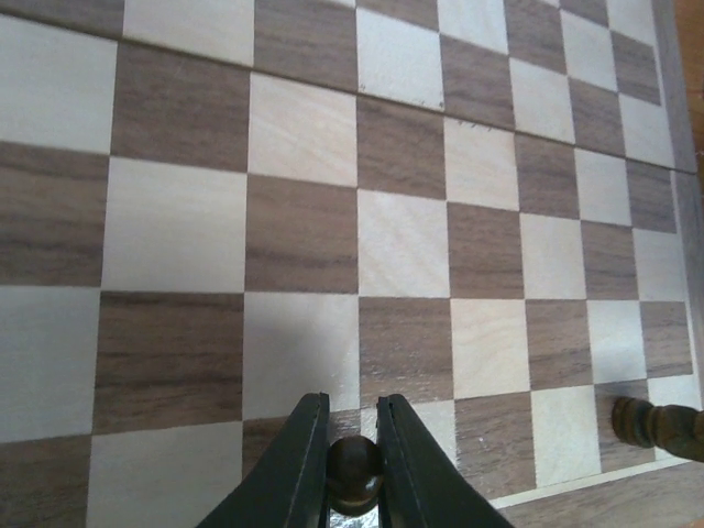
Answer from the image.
Query: How far away from the viewer does pixel 573,52 sit in cm? Just the number.
Result: 17.2
Query: Estimate how far pixel 396,67 lies from pixel 404,309 in the physical scene. Report lengths in cm. Just the number.
Result: 7.5
Query: Is pixel 97,504 nearer to the camera than pixel 396,67, or the other way round?
Result: pixel 97,504
Query: Which is farther away in this picture, pixel 406,337 or pixel 660,499?
Result: pixel 660,499
